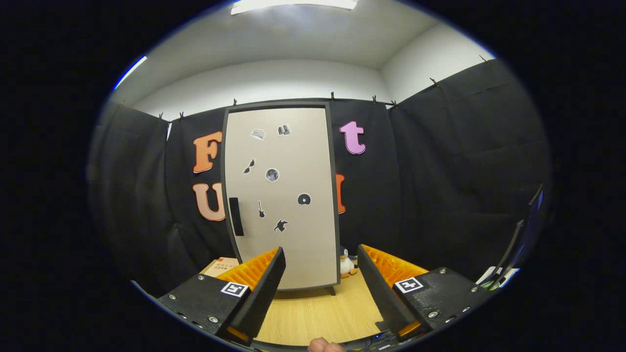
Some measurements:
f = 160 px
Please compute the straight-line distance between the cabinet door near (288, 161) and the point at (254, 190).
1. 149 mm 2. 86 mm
1
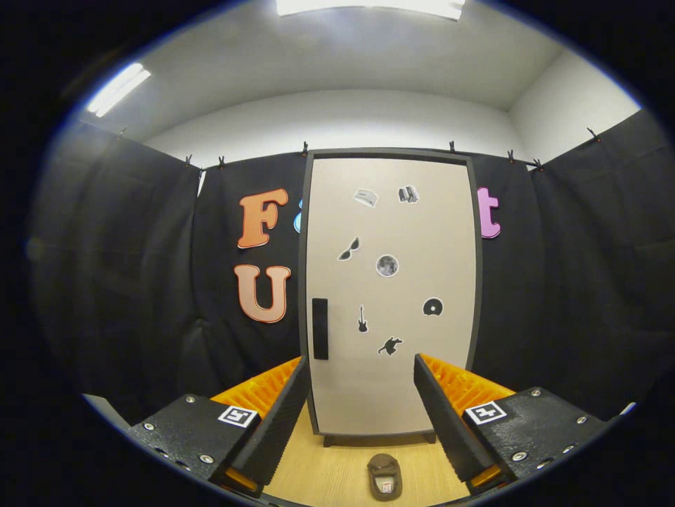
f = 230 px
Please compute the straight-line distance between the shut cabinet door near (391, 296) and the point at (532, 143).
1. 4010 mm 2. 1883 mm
2
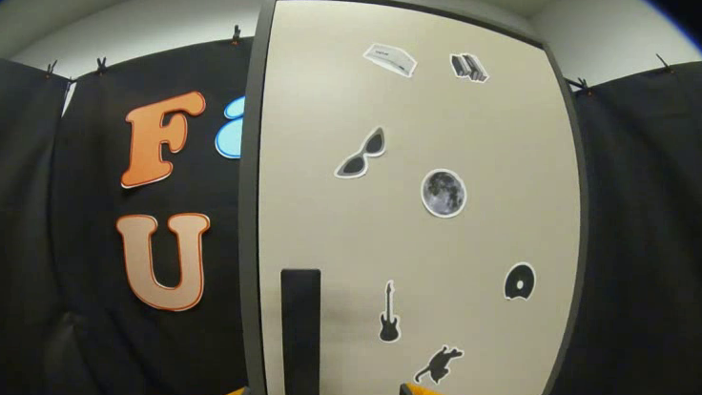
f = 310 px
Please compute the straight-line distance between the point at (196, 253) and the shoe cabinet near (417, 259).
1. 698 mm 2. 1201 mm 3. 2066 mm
1
